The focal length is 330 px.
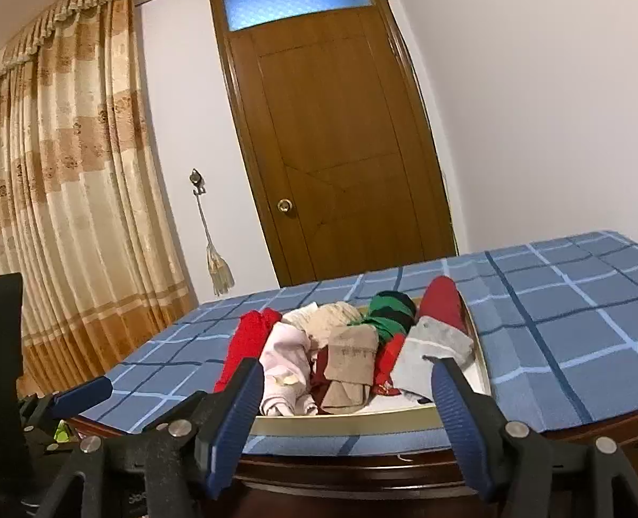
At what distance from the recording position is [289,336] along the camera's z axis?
37.3 cm

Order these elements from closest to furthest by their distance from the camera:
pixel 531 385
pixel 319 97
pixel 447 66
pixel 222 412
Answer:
1. pixel 222 412
2. pixel 531 385
3. pixel 447 66
4. pixel 319 97

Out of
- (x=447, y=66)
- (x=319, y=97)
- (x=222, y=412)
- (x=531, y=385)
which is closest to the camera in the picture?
(x=222, y=412)

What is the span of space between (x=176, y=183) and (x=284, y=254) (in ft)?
2.17

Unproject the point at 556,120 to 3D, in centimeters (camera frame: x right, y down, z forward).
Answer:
(56.5, -35.1, 58.8)

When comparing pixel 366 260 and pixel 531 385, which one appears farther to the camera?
pixel 366 260

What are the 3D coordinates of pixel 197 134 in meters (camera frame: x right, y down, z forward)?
(-0.596, -0.607, 1.436)

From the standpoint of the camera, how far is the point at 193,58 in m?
1.37

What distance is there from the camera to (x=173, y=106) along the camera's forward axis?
55.45 inches

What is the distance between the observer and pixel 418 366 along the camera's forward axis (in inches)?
11.48

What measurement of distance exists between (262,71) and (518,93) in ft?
3.72

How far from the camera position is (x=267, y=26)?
1310 mm

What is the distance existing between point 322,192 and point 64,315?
5.087 feet

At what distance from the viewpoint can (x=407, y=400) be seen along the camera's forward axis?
30.1 centimetres

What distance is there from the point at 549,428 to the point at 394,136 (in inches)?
55.69

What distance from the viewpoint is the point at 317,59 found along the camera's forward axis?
4.389 feet

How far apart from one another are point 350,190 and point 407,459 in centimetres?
136.1

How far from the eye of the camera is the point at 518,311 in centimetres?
39.5

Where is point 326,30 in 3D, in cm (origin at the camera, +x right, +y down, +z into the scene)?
(1.4, -111.0, 130.4)

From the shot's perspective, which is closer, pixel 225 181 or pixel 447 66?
pixel 447 66

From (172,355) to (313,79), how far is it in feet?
4.27

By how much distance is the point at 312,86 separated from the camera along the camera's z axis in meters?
1.37

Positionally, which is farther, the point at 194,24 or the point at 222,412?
the point at 194,24
